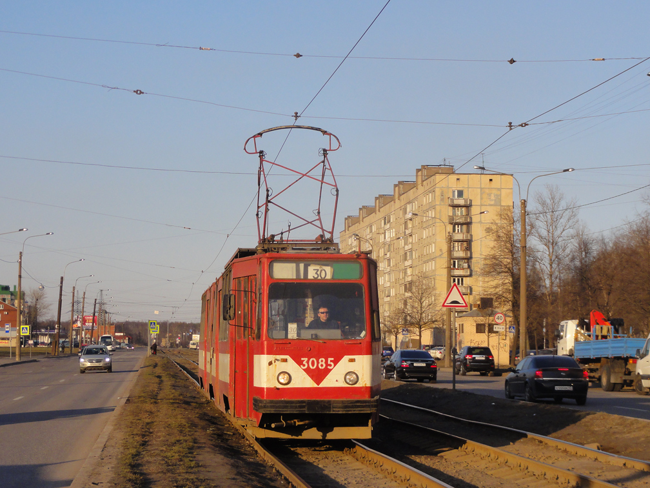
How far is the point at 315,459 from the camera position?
36.8ft

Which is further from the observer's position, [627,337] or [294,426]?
[627,337]

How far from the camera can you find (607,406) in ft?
67.3

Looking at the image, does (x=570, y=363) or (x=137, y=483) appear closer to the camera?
(x=137, y=483)

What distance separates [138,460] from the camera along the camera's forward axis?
9621 mm

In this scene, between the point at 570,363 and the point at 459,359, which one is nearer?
the point at 570,363

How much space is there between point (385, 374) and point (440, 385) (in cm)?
404

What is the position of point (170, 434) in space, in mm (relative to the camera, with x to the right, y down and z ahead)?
(-2612, 3224, 12317)

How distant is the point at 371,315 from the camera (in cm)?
1092

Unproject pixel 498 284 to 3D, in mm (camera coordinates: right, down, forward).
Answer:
(13303, 3089, 55695)

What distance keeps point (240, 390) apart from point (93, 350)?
30748 mm

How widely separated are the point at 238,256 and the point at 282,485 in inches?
219

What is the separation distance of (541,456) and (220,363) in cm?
617

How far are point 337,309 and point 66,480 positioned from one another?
14.2 feet

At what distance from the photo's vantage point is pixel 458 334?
70.5 meters

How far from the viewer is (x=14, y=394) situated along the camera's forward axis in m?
24.0

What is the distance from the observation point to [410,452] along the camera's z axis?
12068mm

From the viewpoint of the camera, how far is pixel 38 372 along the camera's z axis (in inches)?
1573

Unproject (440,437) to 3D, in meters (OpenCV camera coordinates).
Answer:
(2.09, 3.53, 13.24)

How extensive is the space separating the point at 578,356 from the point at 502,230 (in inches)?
1049

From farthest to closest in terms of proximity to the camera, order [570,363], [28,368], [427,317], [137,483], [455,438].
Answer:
[427,317] → [28,368] → [570,363] → [455,438] → [137,483]

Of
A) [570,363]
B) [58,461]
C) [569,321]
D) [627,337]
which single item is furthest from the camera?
[569,321]

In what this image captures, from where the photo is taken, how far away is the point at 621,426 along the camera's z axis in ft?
45.5
